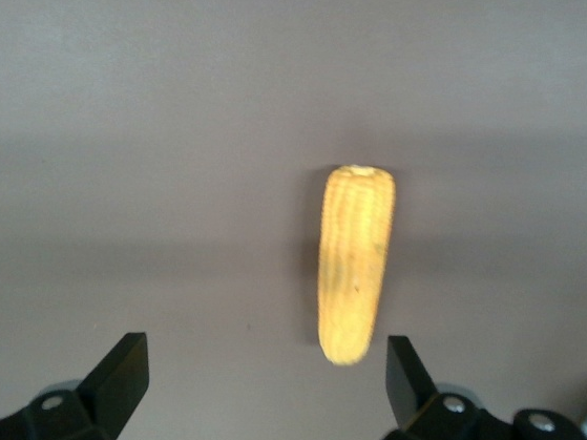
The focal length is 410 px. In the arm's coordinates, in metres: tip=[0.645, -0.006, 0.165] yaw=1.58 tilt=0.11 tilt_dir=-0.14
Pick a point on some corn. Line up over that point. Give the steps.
Corn: at (359, 200)
Spot straight below the gripper: (285, 224)
Error right in the picture ≈ 0.053 m
Error up in the picture ≈ 0.031 m
Picture right, in the arm's axes = (cos(yaw), sin(yaw)) = (cos(1.58), sin(1.58)) = (-0.009, 1.000)
Picture up, in the arm's axes = (-sin(yaw), cos(yaw)) = (-1.000, -0.009)
Move = error right · picture right + error up · picture up = 0.053 · (-0.009, 1.000) + 0.031 · (-1.000, -0.009) = (-0.031, 0.053) m
Target = tip + move = (0.645, -0.006) + (-0.031, 0.053) = (0.614, 0.047) m
Distance to move = √((-0.031)² + 0.053²) = 0.061 m
Already lined up (within 0.02 m)? 0.061 ≥ 0.02, so no
